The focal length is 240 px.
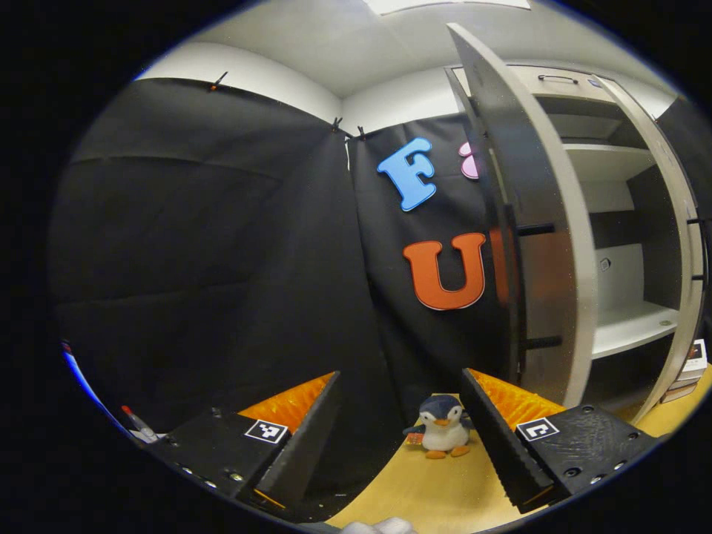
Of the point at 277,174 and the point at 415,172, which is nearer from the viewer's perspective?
the point at 277,174

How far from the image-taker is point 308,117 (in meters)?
0.830

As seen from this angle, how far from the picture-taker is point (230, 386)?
558 millimetres

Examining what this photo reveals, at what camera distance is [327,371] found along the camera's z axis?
0.812 meters

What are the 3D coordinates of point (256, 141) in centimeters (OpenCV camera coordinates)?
(-36.8, -48.4, 66.5)

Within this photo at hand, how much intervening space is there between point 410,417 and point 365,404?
1.110ft

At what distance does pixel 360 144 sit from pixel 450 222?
0.657m

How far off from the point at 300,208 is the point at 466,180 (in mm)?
675

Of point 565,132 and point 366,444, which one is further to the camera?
point 366,444

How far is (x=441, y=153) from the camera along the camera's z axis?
89.0 cm

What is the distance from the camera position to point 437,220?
939mm

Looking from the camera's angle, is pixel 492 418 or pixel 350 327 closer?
pixel 492 418

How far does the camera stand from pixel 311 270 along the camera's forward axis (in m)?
0.836

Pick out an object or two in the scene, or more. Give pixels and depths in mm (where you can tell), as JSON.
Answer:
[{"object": "worktop", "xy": [410, 489]}, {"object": "toy penguin", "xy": [443, 435], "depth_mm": 435}]

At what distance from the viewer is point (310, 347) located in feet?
2.571

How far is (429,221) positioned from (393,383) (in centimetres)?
89.1

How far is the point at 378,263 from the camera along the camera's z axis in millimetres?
1027

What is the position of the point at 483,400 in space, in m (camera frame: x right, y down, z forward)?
(0.061, 0.079, 0.090)
